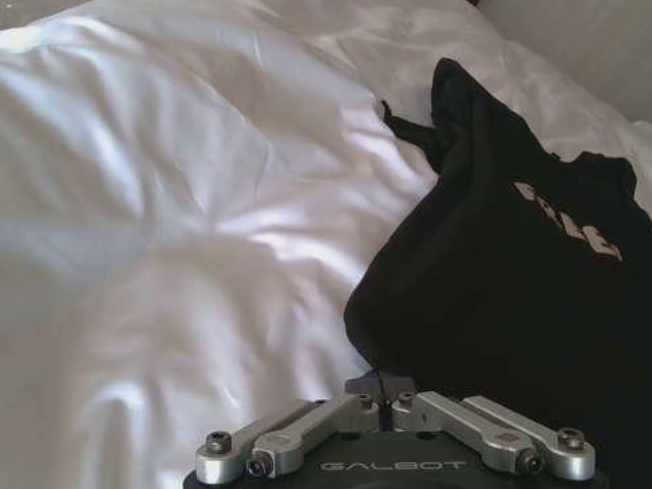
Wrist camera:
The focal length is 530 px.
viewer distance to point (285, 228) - 37.7 centimetres.
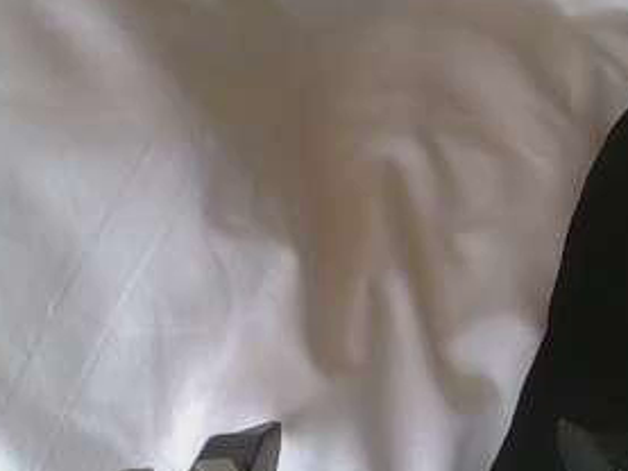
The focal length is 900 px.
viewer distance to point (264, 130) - 27.7 centimetres.
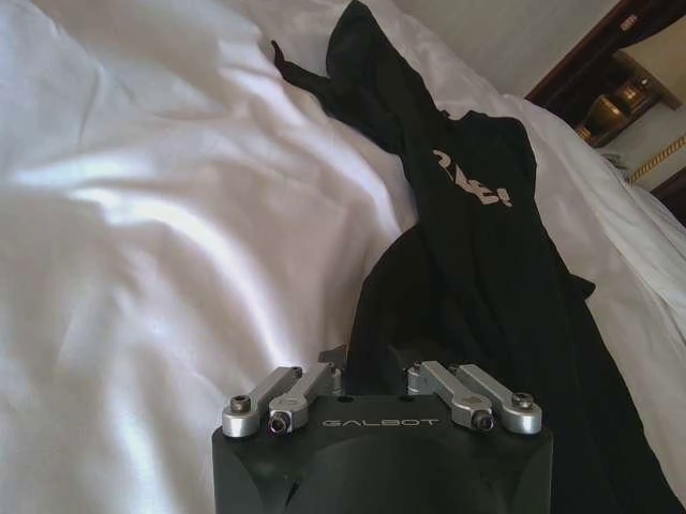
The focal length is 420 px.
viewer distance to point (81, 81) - 22.9 centimetres.
